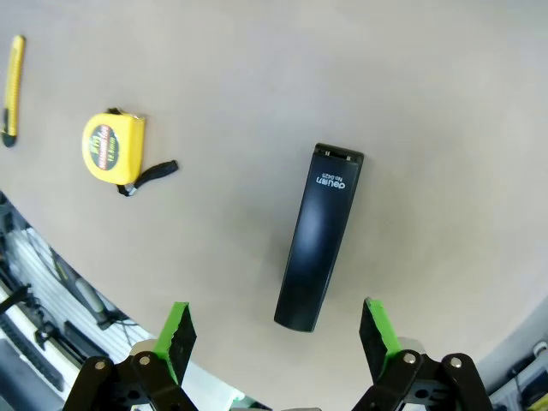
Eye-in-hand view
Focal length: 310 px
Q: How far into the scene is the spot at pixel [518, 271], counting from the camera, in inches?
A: 7.5 inches
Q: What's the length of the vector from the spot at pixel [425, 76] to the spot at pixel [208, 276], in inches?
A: 9.1 inches
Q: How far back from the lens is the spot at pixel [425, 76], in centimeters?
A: 16.8 centimeters
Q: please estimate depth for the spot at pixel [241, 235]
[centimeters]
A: 24.2 centimeters
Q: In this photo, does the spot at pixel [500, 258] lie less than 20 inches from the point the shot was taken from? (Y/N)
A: Y
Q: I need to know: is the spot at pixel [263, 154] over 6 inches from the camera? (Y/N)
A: Y
